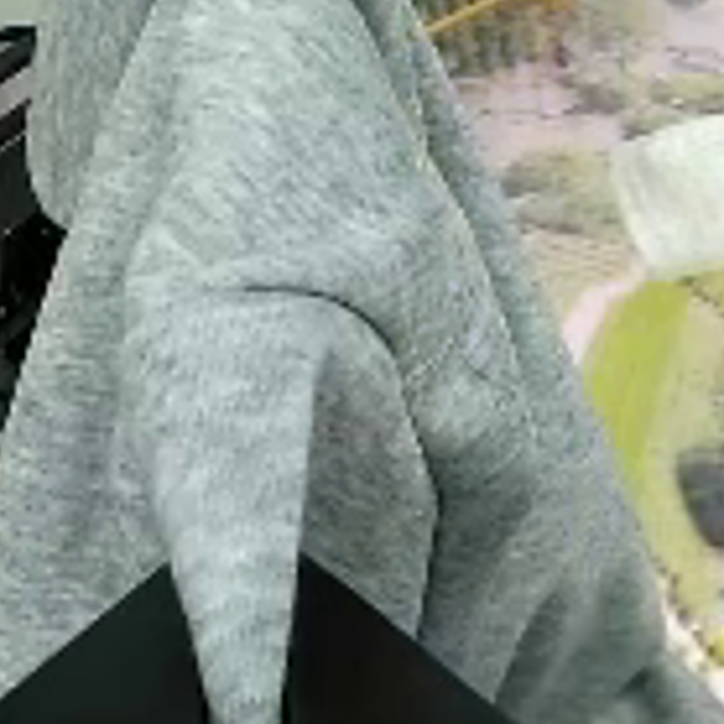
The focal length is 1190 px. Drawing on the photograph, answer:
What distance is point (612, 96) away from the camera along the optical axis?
74.1 centimetres

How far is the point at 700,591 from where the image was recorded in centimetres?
45.7

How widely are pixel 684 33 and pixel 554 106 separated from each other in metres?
0.10

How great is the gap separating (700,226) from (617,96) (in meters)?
0.16

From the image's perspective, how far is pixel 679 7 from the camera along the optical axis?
801 mm

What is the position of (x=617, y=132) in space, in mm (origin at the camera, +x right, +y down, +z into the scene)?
(143, -130, 706)

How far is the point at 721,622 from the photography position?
0.45 meters

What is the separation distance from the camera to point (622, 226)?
2.081ft

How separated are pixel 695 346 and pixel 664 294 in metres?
0.04

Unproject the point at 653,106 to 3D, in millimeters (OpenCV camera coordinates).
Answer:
(166, -146, 719)

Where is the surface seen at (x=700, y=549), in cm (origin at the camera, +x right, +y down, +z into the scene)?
(12.9, 7.3, 47.3)

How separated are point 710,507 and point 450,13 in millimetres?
509

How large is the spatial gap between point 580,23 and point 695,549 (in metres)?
0.46

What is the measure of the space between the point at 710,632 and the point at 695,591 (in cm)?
2.0

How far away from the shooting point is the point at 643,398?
540 millimetres

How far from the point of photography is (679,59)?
752 mm

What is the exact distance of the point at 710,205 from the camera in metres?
0.62

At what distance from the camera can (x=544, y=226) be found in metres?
0.66
